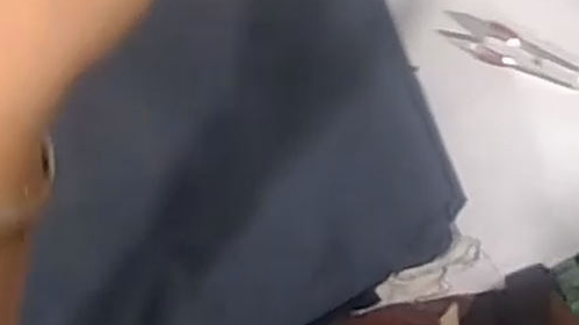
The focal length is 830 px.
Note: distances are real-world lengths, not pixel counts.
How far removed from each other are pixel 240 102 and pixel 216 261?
0.101 meters

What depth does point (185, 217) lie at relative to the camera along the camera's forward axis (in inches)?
20.73

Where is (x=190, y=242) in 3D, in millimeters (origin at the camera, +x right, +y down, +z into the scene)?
(-62, 50, 524)

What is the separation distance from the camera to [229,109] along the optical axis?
0.529 m

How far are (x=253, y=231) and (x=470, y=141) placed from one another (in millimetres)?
166

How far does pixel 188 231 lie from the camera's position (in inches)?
20.68

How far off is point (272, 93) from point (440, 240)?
0.467ft

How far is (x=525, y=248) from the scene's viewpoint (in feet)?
1.864

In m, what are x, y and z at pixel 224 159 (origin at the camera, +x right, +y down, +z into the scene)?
(-0.041, -0.002, 0.528)

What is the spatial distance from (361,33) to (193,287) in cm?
19.5

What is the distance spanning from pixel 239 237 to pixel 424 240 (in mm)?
117

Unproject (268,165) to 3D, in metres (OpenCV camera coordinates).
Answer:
(-0.013, 0.002, 0.531)

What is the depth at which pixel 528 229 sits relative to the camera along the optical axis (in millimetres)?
569

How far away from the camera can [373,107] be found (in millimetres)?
537

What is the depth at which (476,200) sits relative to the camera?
0.575 metres

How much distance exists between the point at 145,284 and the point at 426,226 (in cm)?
18.0

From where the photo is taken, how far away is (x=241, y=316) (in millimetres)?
518

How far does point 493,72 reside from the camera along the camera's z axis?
1.863 feet
